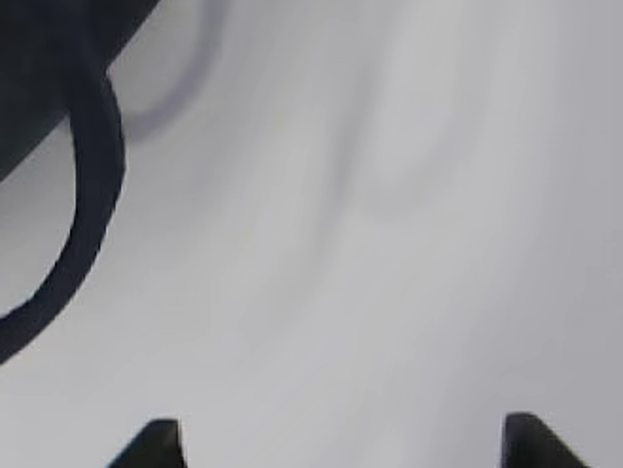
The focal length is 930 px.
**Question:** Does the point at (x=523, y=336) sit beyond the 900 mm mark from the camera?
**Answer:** no

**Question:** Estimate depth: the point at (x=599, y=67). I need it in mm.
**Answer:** 424 mm

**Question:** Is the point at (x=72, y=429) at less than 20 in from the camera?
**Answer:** yes

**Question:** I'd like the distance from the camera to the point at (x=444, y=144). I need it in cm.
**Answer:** 41.9 cm

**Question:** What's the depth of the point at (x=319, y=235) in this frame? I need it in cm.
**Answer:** 41.3 cm

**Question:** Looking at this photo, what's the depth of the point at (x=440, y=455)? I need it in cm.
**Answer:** 40.0 cm

